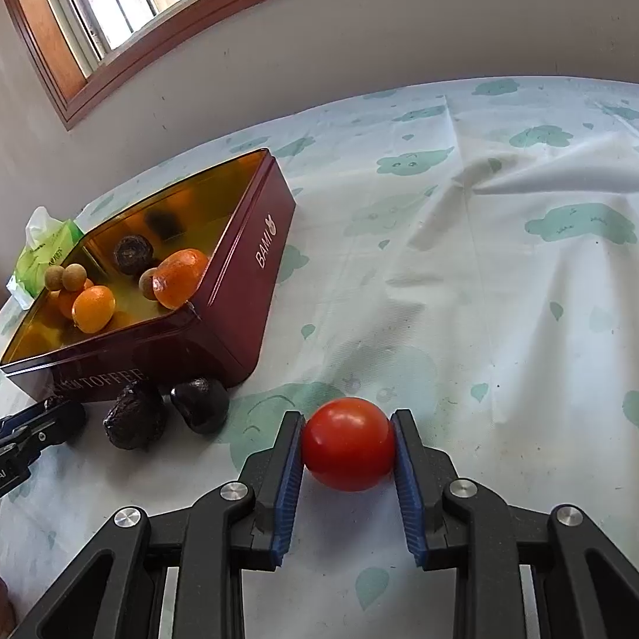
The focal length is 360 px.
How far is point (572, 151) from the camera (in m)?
0.219
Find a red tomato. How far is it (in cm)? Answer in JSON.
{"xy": [348, 440], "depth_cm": 10.2}
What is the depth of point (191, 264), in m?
0.205
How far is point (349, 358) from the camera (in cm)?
15.6
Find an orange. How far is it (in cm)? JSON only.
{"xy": [175, 280], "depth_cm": 20.1}
